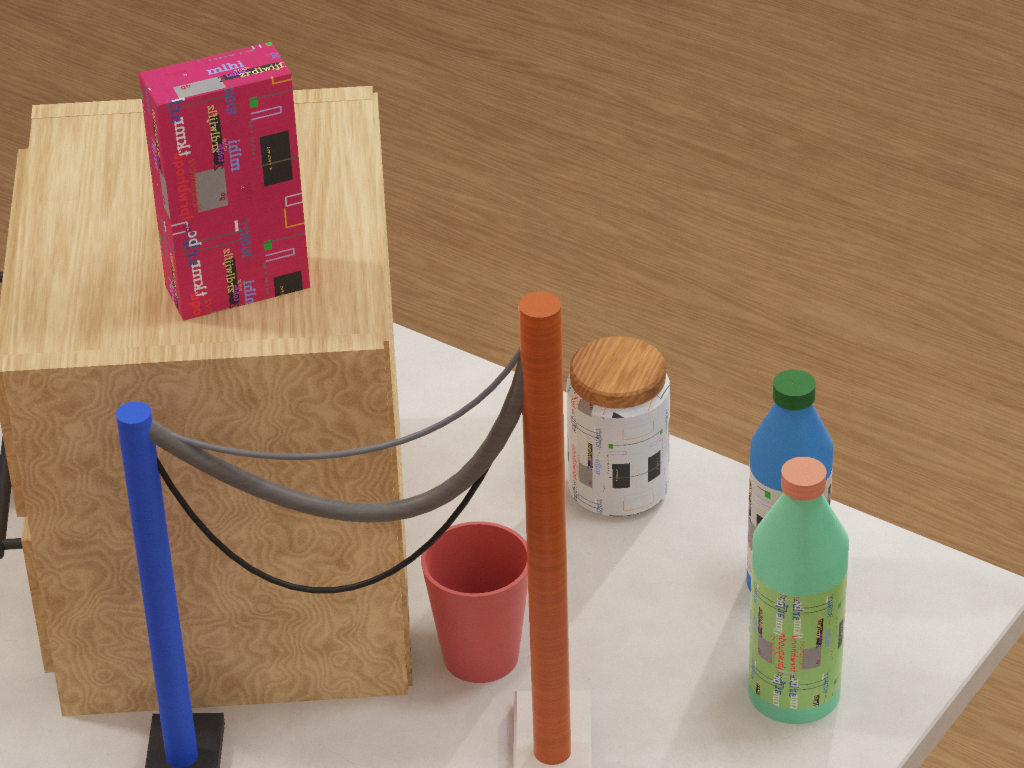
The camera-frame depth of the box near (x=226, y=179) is 1.91 meters.
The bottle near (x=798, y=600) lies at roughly 2.03 meters from the camera.
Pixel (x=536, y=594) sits 1.96 meters from the camera.
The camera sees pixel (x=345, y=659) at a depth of 2.11 meters.
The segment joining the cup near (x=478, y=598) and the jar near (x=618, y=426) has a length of 0.21 meters.
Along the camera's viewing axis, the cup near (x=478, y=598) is 2.08 meters out.
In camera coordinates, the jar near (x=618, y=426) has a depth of 2.22 meters.
